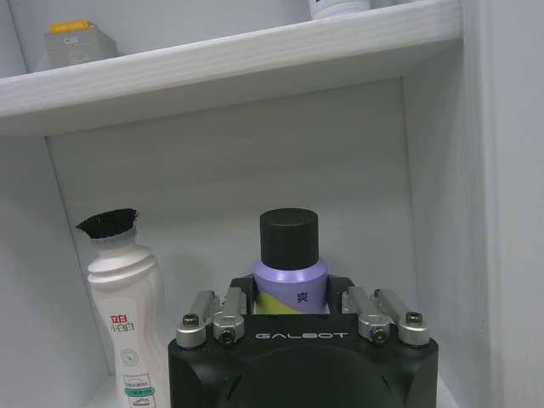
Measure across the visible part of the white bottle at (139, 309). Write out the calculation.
True size ~ 3.5 cm
Edge pixels: (101, 318), (162, 304)
Size in pixels = sqrt((162 - 101)**2 + (318 - 304)**2) = 63 px
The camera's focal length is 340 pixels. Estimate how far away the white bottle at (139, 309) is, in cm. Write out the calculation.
Distance from the camera = focal length * true size / size in pixels = 340 * 3.5 / 63 = 18.9 cm
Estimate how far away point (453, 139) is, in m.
0.16
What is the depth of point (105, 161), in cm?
25.4
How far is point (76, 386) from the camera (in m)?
0.25
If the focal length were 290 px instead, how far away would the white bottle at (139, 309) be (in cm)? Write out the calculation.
Distance from the camera = focal length * true size / size in pixels = 290 * 3.5 / 63 = 16.1 cm
